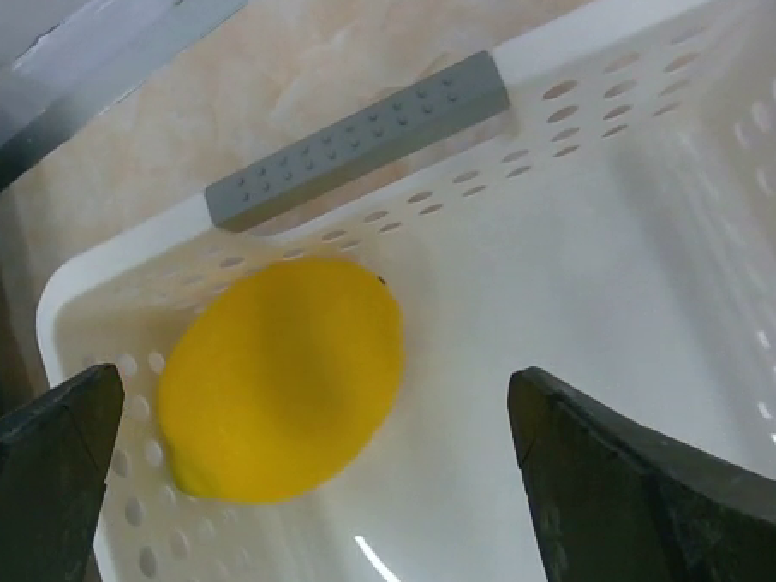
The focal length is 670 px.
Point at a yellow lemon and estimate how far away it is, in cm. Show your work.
Location: (273, 374)
Endpoints: (160, 379), (401, 379)
Size in pixels = 401 - 160 = 241 px
Physical size ≈ 7.7 cm
Distance from the camera = focal length · physical size / size in pixels = 670 · 7.7 / 241 = 21.4 cm
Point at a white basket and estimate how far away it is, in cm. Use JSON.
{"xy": [612, 231], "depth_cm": 21.4}
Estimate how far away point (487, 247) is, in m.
0.228
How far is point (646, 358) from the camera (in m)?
0.209
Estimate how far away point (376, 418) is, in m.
0.212
